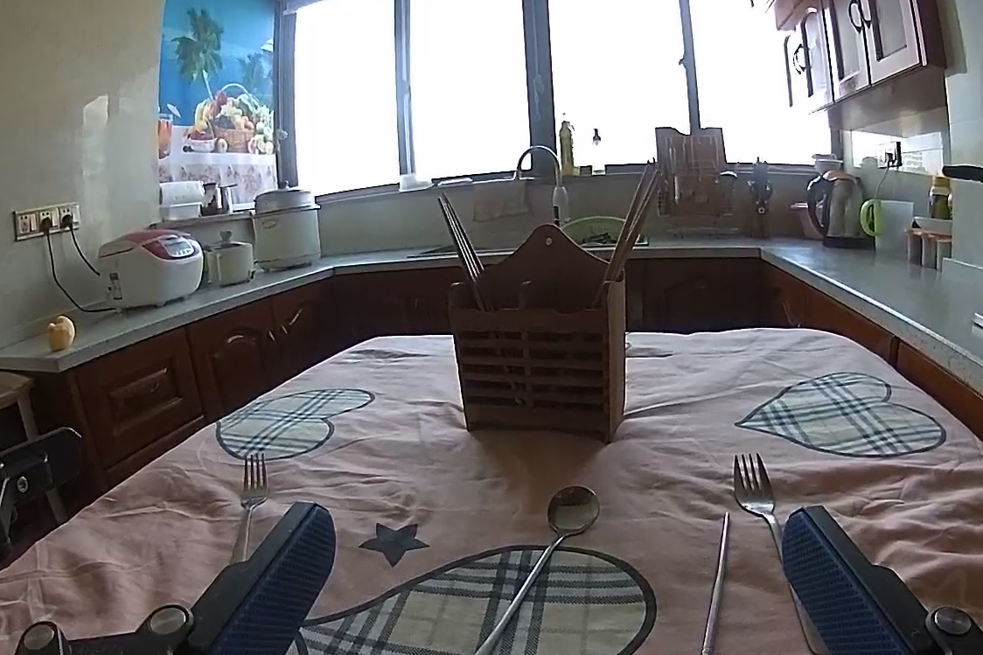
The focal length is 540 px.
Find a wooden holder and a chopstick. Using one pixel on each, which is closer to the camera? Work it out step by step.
Wooden holder: at (541, 363), depth ~ 46.5 cm
Chopstick: at (707, 647), depth ~ 22.4 cm
Comparison: 22.4 < 46.5
Closer to the camera: chopstick
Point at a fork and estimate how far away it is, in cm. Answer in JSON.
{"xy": [750, 474], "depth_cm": 37.1}
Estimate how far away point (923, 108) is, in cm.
121.5
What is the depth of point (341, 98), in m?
2.331
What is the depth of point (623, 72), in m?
2.117
